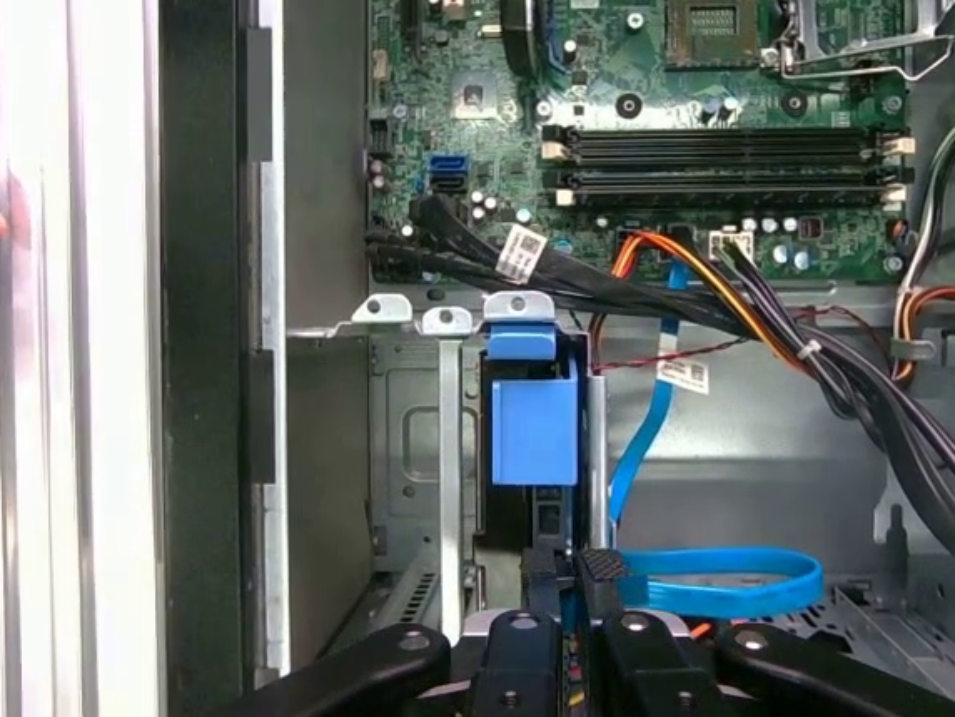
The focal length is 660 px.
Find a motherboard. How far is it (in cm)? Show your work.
Pixel: (580, 77)
Edges: (371, 98), (905, 98)
Size in the image = 905 − 371 = 534 px
Actual size ≈ 24.4 cm
Depth = focal length × actual size ÷ size in the image = 660 × 24.4 ÷ 534 = 30.2 cm
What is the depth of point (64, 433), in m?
0.337
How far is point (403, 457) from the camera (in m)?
0.320
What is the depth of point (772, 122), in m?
0.301
